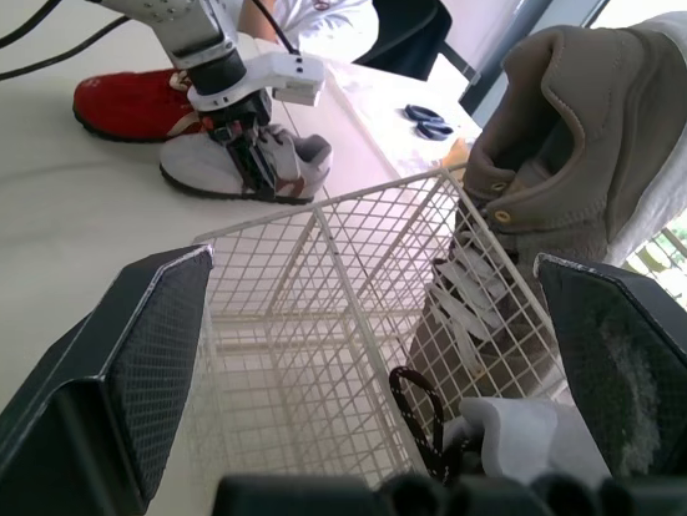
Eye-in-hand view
From where the picture was taken, the spot at (x=489, y=232) is about 10.0in away.
From where the picture was taken, the spot at (x=312, y=122) is about 25.1in away.
From where the picture was taken, the spot at (x=673, y=436) is about 2.5in away.
